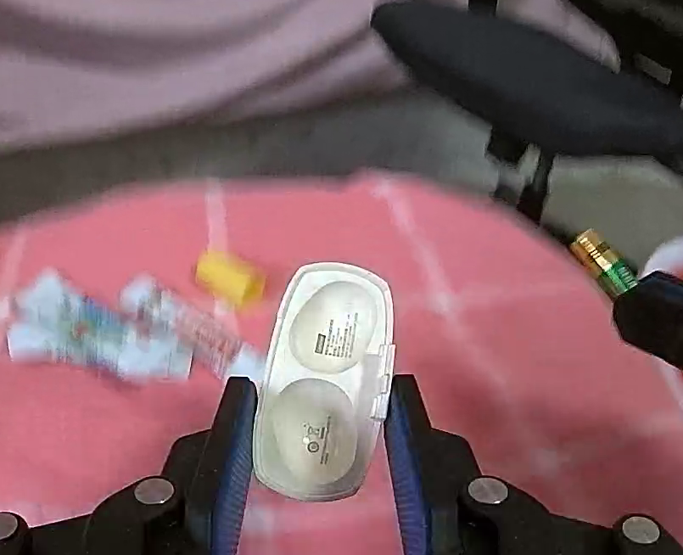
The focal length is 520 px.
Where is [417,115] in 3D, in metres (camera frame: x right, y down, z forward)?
(0.173, -0.359, 1.114)

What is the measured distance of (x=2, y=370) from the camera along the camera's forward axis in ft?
0.542

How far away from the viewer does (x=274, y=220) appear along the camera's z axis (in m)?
0.266

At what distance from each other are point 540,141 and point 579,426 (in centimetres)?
37.1

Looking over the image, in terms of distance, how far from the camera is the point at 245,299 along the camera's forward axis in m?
0.216

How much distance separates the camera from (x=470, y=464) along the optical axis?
0.088 metres

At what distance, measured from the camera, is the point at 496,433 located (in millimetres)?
178

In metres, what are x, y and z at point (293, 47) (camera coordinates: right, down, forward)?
(-0.084, -0.411, 0.866)

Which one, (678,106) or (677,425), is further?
(678,106)

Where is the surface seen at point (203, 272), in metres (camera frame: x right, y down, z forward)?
(-0.059, -0.002, 0.218)

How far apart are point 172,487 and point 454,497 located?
0.151 ft

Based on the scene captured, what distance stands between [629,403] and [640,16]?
2.642ft

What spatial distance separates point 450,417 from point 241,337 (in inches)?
3.41

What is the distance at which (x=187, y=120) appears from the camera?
883 millimetres

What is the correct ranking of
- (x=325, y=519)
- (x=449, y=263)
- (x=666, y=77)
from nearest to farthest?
1. (x=325, y=519)
2. (x=449, y=263)
3. (x=666, y=77)

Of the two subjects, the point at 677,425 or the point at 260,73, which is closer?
the point at 677,425

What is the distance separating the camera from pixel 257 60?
85.9cm

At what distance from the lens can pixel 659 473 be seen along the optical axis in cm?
16.5

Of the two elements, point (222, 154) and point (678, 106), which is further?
point (222, 154)

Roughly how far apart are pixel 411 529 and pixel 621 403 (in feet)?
0.508

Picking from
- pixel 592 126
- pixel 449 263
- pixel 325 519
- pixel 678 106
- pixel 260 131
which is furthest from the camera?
pixel 260 131

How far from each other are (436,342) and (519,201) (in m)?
0.710

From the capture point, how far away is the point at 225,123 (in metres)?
1.015
